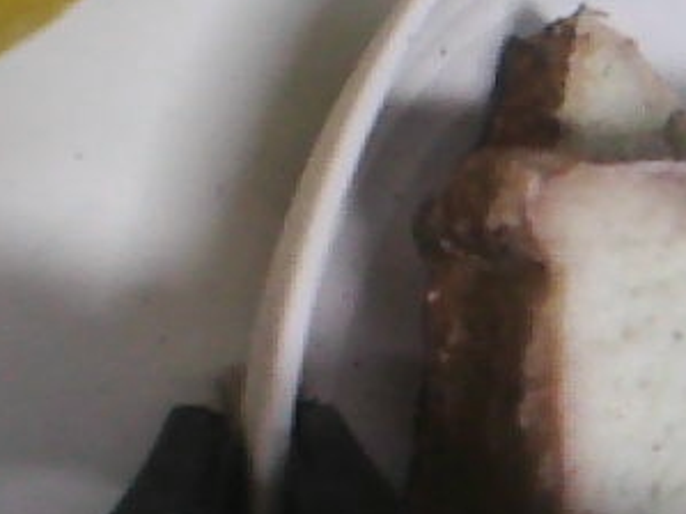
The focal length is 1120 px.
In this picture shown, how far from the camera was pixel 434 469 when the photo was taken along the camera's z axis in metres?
0.138

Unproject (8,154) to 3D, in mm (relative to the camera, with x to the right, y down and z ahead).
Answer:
(-38, -12, 124)

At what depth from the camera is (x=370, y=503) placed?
0.330ft

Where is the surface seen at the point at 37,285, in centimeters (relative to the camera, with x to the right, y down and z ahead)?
(-3.5, 0.3, 12.6)

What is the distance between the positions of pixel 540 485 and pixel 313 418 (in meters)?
0.026

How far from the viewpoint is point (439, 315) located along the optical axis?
5.41 inches

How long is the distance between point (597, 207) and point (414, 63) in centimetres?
4.1

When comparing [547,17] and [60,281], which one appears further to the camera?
[547,17]

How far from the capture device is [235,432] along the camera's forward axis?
129mm

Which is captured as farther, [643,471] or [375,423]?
[375,423]

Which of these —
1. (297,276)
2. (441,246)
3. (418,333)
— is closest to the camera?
(297,276)

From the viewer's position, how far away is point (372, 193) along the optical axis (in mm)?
154

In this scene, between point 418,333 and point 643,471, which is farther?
point 418,333

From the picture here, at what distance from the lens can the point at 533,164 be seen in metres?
0.125

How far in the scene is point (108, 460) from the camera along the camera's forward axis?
131mm

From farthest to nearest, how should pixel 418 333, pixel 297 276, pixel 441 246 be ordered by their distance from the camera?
pixel 418 333 > pixel 441 246 > pixel 297 276

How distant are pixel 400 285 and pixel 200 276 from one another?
0.030 meters

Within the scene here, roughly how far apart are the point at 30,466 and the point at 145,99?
4.6cm

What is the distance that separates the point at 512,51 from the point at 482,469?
0.065 m

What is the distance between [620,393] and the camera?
4.97 inches

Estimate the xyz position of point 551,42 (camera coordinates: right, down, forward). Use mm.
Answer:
(29, -30, 158)

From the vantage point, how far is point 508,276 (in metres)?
0.127

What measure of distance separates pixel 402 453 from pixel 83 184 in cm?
5.8
